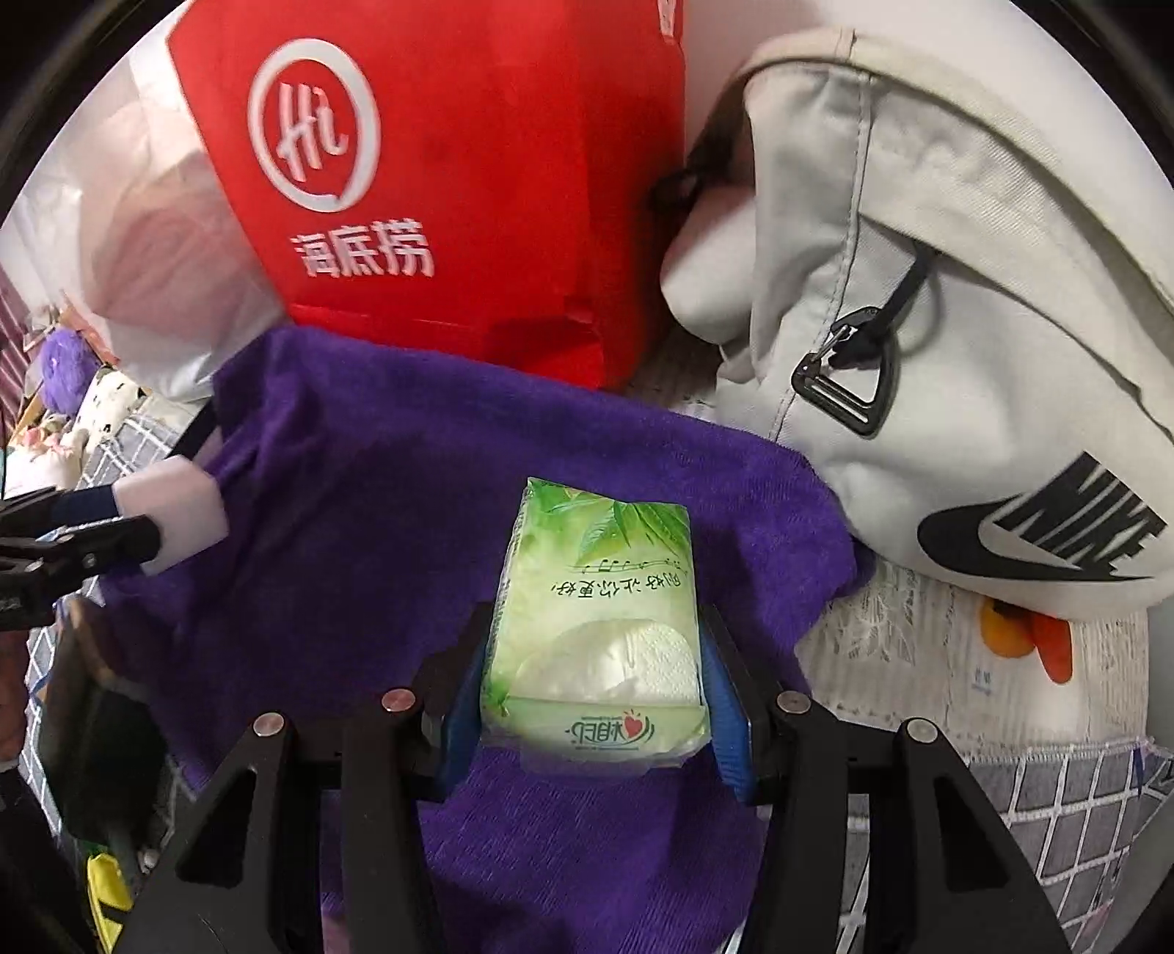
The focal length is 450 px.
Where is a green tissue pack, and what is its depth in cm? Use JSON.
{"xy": [593, 664], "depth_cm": 9.3}
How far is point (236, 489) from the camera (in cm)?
19.5
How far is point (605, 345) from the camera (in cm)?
17.1
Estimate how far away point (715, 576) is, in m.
0.143
